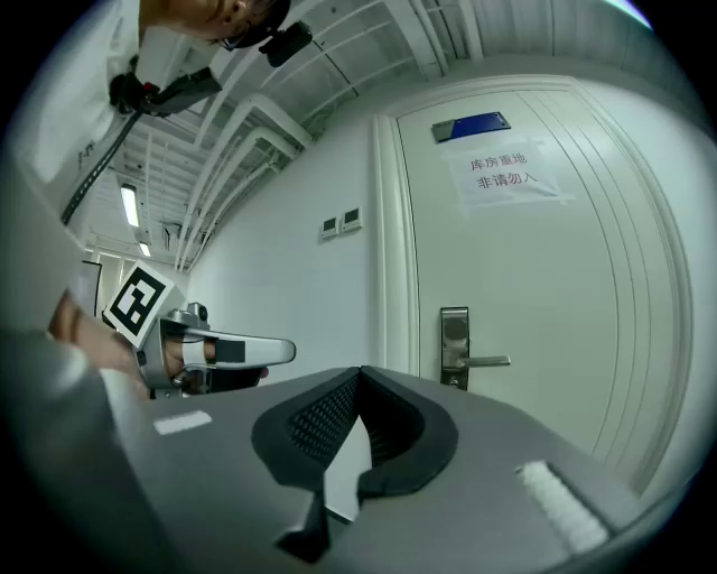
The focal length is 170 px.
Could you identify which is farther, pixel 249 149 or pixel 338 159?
pixel 249 149

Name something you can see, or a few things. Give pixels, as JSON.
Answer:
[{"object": "blue sign", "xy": [472, 126]}]

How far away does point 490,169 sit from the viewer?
37.5cm

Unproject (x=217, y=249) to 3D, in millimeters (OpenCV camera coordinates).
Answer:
(-1835, -462, 1770)

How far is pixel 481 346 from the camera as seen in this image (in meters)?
0.352

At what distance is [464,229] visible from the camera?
0.410m

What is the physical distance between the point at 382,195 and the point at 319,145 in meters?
0.720

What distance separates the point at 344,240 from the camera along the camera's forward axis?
0.626m

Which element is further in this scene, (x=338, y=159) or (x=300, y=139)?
(x=300, y=139)

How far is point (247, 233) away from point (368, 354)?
4.430ft

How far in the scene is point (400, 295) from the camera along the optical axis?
0.474m

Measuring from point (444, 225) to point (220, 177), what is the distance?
5.707 feet

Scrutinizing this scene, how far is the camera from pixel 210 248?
213.6 cm

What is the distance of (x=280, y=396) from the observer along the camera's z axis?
0.065 m

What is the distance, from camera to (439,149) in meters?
0.466

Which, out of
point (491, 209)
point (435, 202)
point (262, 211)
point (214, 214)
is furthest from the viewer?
point (214, 214)

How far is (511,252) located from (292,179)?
116.4 centimetres

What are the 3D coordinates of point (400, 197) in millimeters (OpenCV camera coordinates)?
(130, -288, 514)
